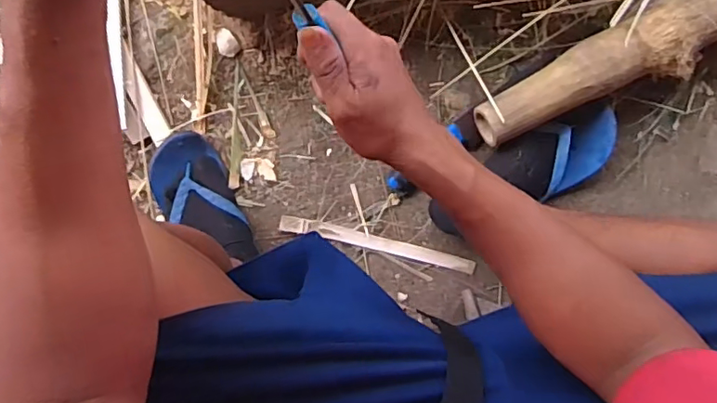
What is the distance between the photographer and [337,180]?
2.641 ft

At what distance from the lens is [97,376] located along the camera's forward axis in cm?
28.2

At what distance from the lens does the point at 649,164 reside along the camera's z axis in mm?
843

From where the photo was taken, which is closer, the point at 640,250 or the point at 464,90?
the point at 640,250

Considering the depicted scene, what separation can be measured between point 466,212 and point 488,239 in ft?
0.088

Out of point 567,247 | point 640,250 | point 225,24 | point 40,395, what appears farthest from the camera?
point 225,24

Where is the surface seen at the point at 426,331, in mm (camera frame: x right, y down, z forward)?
(61, 115, 495)

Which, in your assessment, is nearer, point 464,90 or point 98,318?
point 98,318

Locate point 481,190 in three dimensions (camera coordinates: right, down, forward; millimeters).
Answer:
(89, -8, 403)

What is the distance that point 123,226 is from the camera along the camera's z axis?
0.286 meters

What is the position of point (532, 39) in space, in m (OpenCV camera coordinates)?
(0.246, -0.229, 0.785)

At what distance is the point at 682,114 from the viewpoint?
839 mm

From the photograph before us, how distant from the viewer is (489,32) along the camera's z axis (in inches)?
30.73

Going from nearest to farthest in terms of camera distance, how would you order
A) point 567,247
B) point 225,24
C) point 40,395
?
point 40,395, point 567,247, point 225,24

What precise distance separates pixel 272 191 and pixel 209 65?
0.193 m

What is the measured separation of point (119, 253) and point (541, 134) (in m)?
0.633

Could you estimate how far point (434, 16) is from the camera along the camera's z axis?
2.484 ft

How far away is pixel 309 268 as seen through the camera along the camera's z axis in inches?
21.39

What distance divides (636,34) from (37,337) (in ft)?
2.485

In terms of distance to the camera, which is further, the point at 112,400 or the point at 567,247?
the point at 567,247

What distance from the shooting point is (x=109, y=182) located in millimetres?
274

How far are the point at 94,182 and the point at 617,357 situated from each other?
1.192ft

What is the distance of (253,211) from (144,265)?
19.41 inches
